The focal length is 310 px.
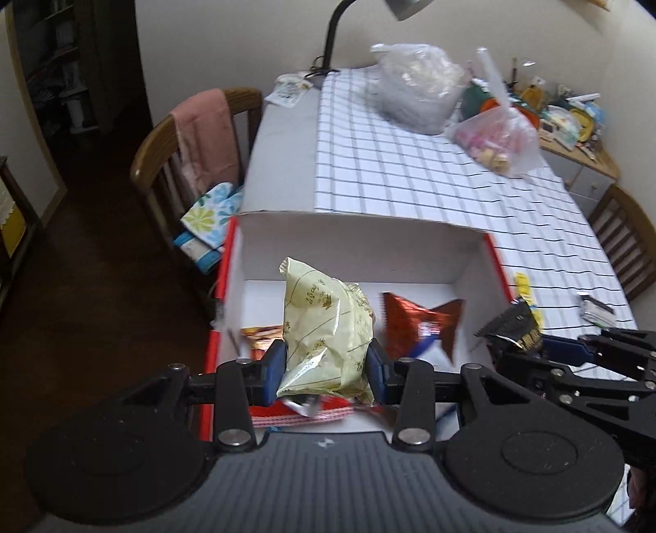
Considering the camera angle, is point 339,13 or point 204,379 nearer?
point 204,379

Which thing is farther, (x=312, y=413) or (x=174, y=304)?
(x=174, y=304)

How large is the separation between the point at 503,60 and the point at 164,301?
1596 millimetres

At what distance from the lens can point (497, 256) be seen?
11.49 inches

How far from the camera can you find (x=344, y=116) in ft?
2.087

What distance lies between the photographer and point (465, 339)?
347mm

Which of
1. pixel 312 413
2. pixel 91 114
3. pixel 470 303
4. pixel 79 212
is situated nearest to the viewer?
pixel 312 413

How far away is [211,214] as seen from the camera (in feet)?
2.280

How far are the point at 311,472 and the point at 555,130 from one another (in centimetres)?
118.4

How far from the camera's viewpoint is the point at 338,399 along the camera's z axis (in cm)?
26.8

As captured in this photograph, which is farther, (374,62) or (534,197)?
(374,62)

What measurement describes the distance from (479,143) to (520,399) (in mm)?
669

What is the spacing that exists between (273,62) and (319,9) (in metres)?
0.233

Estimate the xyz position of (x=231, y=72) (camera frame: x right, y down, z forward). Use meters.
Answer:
(-0.304, -0.658, 0.818)

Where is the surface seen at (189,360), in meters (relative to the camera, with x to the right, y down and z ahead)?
(-0.480, 0.309, 0.984)

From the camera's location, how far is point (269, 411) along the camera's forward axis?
25.5 cm

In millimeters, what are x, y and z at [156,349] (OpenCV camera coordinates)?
(-620, 283, 985)

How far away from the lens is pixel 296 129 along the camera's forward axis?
58.3cm

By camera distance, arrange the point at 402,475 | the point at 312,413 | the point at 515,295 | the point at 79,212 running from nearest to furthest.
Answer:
1. the point at 402,475
2. the point at 312,413
3. the point at 515,295
4. the point at 79,212

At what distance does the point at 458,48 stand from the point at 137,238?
1563 millimetres

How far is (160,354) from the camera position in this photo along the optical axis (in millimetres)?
977

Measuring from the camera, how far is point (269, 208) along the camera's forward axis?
44.0cm

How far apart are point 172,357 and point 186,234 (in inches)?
21.38
